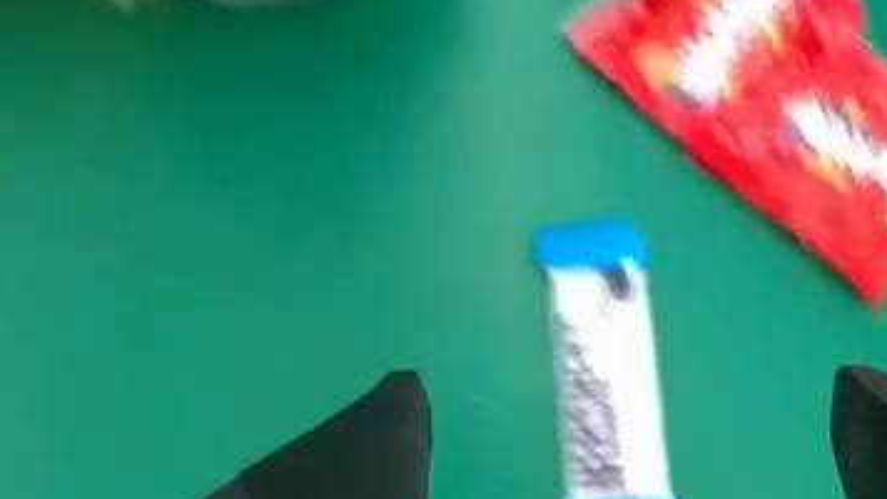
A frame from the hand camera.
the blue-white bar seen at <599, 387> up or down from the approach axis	Down.
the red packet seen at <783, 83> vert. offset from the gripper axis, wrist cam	Up 2 cm.
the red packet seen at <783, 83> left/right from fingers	Right 7 cm.
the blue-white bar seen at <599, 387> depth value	25 cm.
